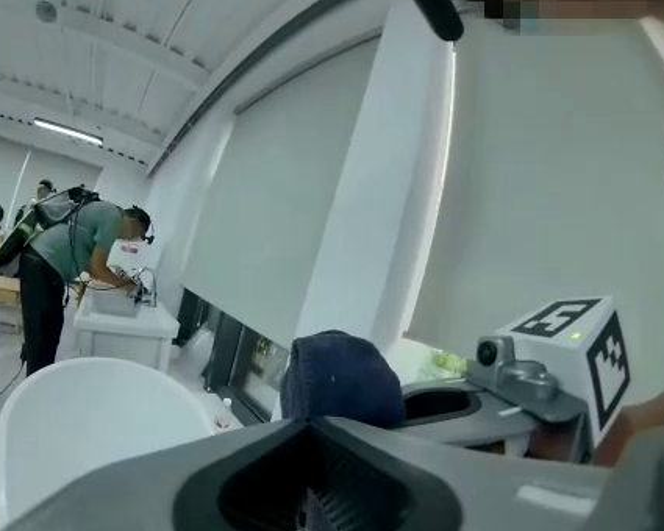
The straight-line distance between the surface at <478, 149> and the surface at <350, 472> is 727 mm.
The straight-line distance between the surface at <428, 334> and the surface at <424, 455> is 475 mm.
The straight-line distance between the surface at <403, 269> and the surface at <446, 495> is 479 mm.
